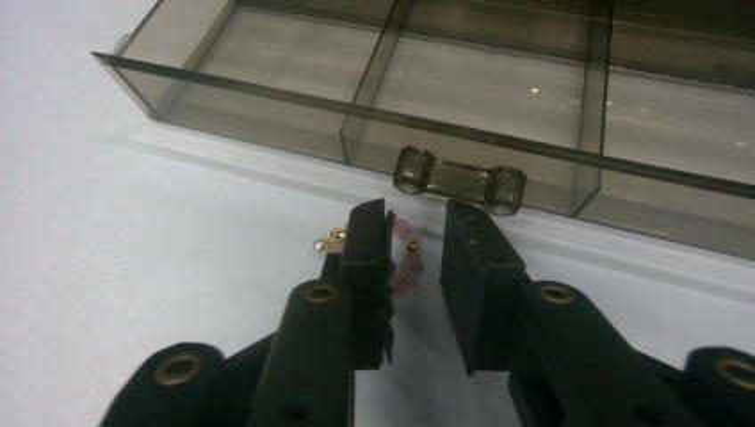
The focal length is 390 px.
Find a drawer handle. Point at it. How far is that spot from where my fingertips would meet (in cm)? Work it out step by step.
Where the fingertips would meet: pixel (407, 235), depth ≈ 11.2 cm
Drawer handle: pixel (458, 182), depth ≈ 10.8 cm
Forward = object depth − fingertip depth = 10.8 − 11.2 = -0.4 cm
Right of the fingertips ≈ 1.4 cm
Down from the fingertips ≈ -1.5 cm
Total distance = √(forward² + right² + down²) = √((-0.4)² + 1.4² + (-1.5)²) = 2.1 cm
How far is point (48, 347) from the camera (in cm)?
10.7
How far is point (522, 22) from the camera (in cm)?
15.3
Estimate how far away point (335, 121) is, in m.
0.108
